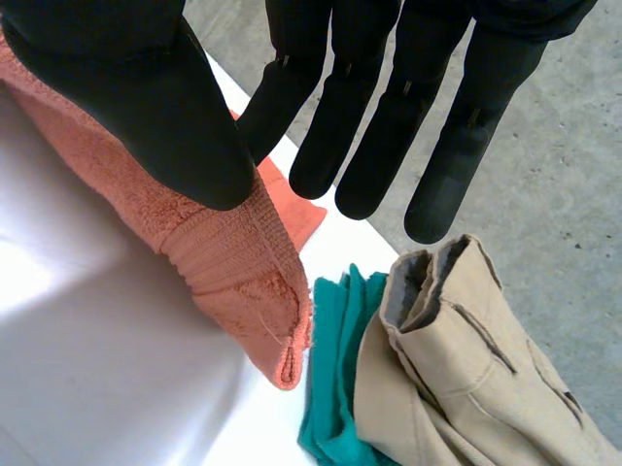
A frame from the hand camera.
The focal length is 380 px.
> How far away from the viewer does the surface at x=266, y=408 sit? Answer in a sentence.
It's 21.2 centimeters away.
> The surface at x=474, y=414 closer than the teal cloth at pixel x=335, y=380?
yes
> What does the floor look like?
Grey, speckled, like concrete
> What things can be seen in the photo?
Black robot hand, coral towel, teal cloth, tan garment
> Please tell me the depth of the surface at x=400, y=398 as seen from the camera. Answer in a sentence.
Its depth is about 20.9 centimeters.
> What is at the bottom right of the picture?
A folded tan garment
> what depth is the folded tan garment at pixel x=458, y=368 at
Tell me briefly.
18.5 centimeters or so.
